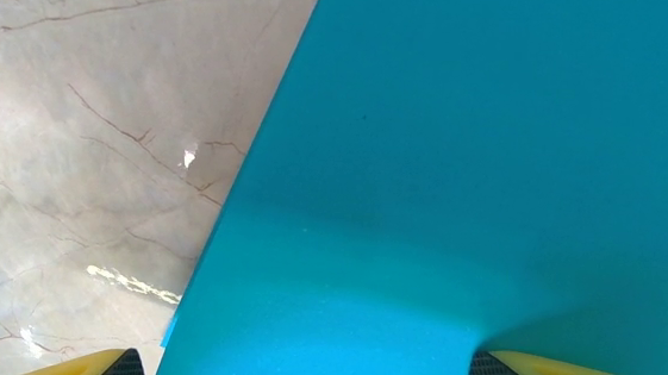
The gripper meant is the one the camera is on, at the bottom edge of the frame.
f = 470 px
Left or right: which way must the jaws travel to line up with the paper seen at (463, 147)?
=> Right
